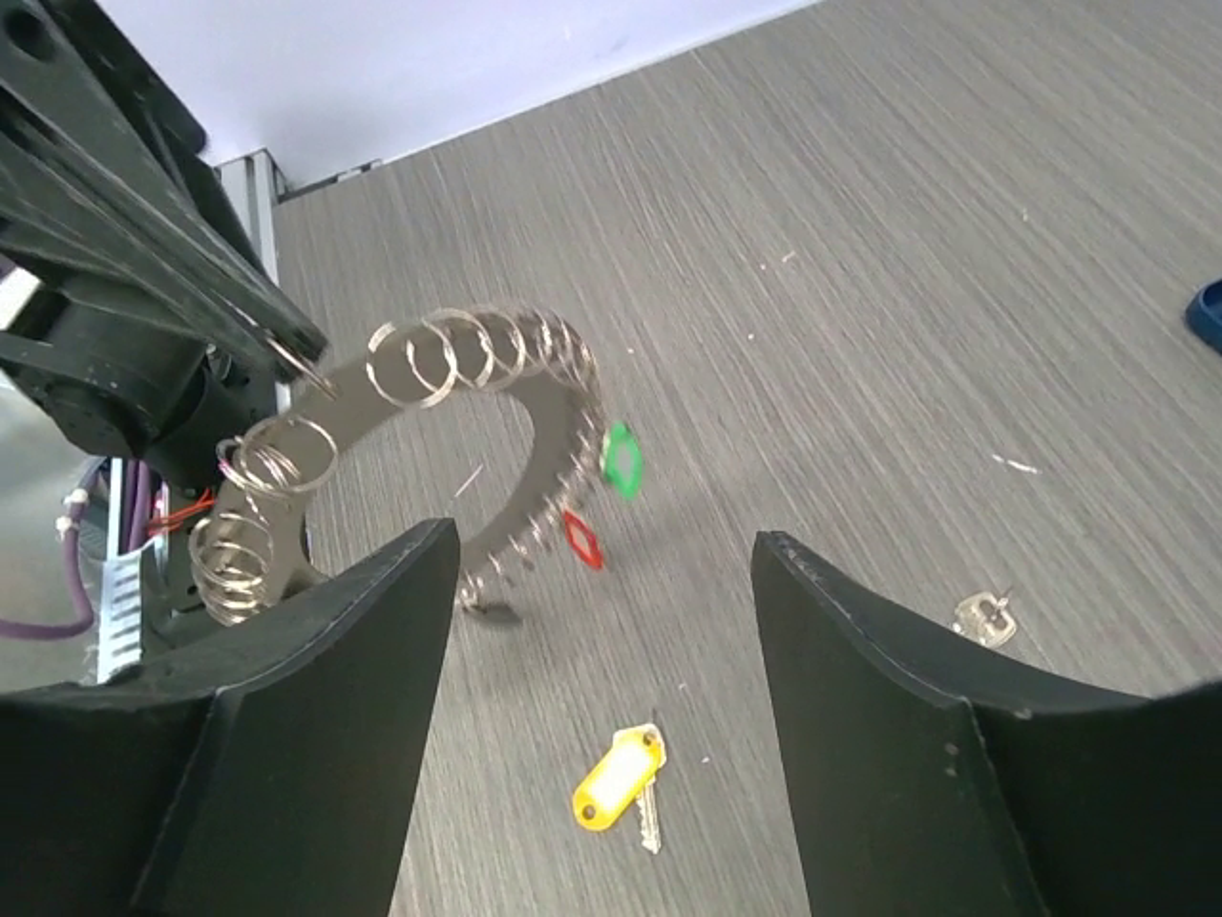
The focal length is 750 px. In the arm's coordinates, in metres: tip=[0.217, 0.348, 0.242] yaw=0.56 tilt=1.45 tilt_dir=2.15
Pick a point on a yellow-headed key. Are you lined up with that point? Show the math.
Yellow-headed key: pixel (634, 759)
Going straight down, the gripper lands at: (689, 762)
Gap right in the image ≈ -0.023 m
Gap up in the image ≈ 0.000 m
Image right, in the arm's axes = (cos(yaw), sin(yaw)) = (cos(0.56), sin(0.56)) = (0.847, 0.531)
Image up, in the arm's axes = (-sin(yaw), cos(yaw)) = (-0.531, 0.847)
Move = gap right * image right + gap up * image up = -0.023 * (0.847, 0.531) + 0.000 * (-0.531, 0.847) = (-0.019, -0.012) m
Goal = tip + move = (0.217, 0.348) + (-0.019, -0.012) = (0.198, 0.336) m
Length of the move = sqrt((-0.019)^2 + (-0.012)^2) = 0.022 m
Lined up (within 0.02 m)? 0.022 >= 0.02, so no
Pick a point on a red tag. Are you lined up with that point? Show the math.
Red tag: pixel (592, 554)
Going straight down, the gripper lands at: (689, 762)
Gap right in the image ≈ -0.044 m
Gap up in the image ≈ 0.102 m
Image right, in the arm's axes = (cos(yaw), sin(yaw)) = (cos(0.56), sin(0.56)) = (0.847, 0.531)
Image up, in the arm's axes = (-sin(yaw), cos(yaw)) = (-0.531, 0.847)
Move = gap right * image right + gap up * image up = -0.044 * (0.847, 0.531) + 0.102 * (-0.531, 0.847) = (-0.091, 0.063) m
Goal = tip + move = (0.217, 0.348) + (-0.091, 0.063) = (0.126, 0.411) m
Length of the move = sqrt((-0.091)^2 + 0.063^2) = 0.111 m
Lined up (within 0.02 m)? 0.111 >= 0.02, so no
